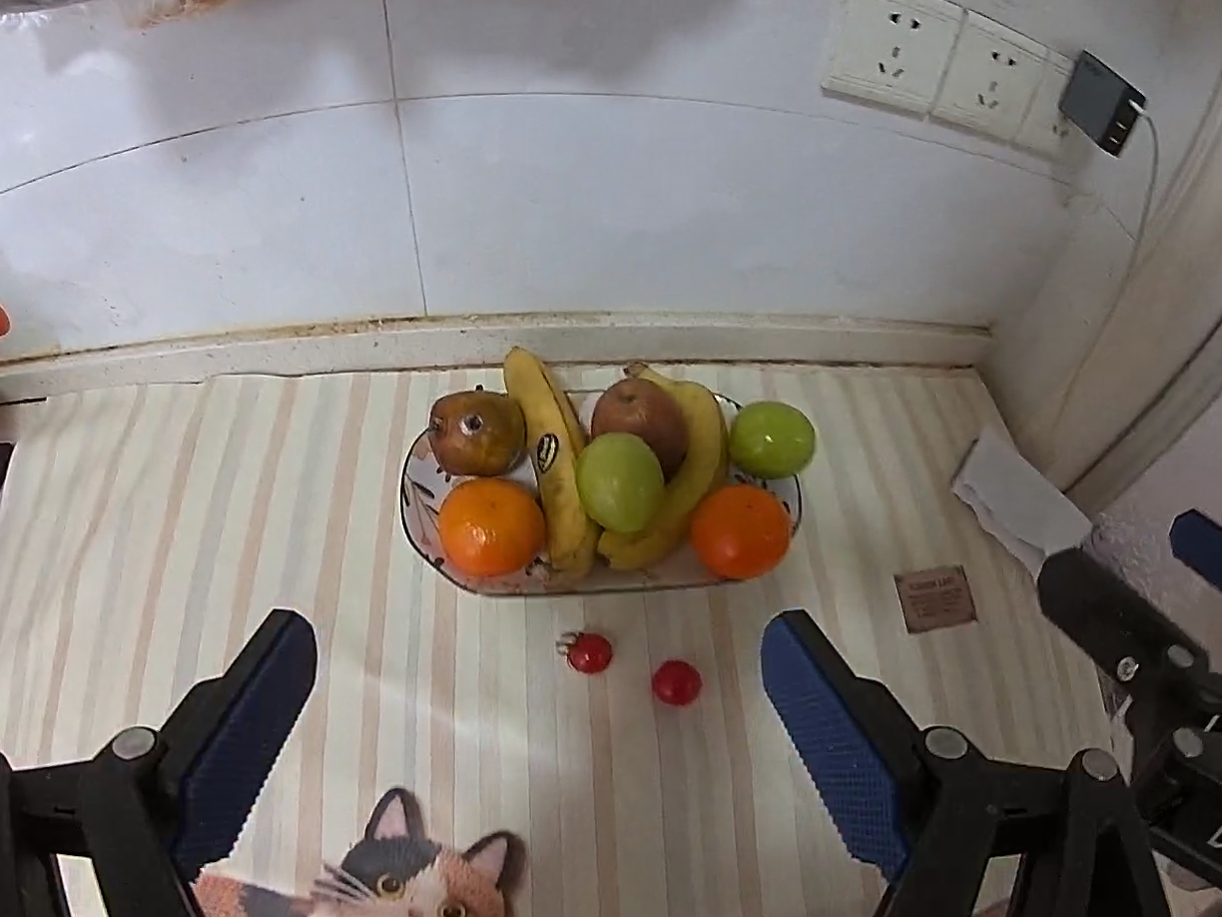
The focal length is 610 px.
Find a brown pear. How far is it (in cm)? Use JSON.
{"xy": [478, 430], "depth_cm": 38.5}
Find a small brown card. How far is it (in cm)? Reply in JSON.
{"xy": [938, 596], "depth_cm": 38.6}
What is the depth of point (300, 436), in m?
0.46
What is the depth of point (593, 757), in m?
0.33
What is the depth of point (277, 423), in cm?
47.0
